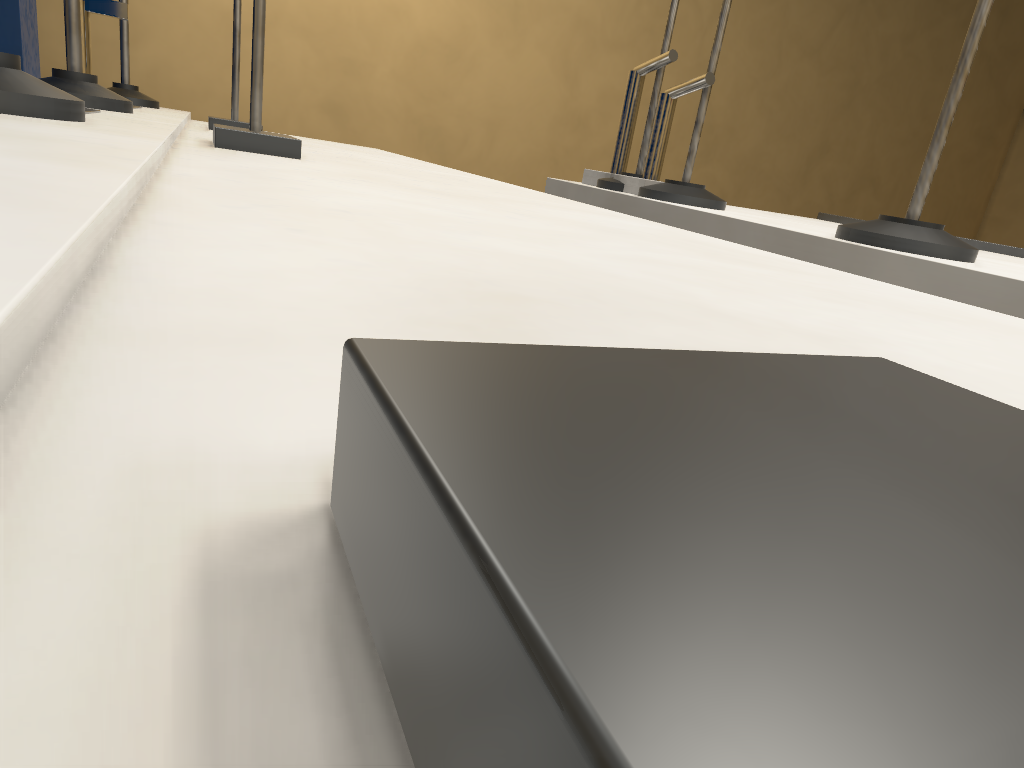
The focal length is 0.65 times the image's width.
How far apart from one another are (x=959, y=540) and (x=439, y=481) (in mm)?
70

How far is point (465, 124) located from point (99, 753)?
15.838ft

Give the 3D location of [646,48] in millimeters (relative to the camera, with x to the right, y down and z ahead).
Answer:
(969, -2416, 4871)

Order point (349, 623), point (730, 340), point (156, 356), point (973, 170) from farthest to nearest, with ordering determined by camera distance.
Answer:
point (973, 170), point (730, 340), point (156, 356), point (349, 623)

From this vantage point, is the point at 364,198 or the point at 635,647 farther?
the point at 364,198

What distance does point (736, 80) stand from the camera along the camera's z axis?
5.253 metres

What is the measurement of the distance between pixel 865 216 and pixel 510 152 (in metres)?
3.649

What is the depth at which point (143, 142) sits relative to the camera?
832 millimetres

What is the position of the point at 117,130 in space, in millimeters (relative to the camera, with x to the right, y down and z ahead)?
(-574, -369, 983)

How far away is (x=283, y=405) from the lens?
0.634ft

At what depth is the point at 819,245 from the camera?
53.28 inches

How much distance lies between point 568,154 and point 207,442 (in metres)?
5.072

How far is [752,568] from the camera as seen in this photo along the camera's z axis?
76 millimetres

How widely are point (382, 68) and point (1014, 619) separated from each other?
469.6 cm

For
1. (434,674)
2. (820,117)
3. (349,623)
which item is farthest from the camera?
(820,117)

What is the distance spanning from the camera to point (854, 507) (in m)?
0.096

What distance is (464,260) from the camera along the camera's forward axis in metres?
0.489

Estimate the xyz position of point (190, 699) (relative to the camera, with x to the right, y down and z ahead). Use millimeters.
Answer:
(-44, 44, 93)

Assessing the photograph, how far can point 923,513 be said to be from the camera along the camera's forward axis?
98mm

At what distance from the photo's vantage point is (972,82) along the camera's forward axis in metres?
6.230

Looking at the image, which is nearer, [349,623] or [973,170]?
[349,623]
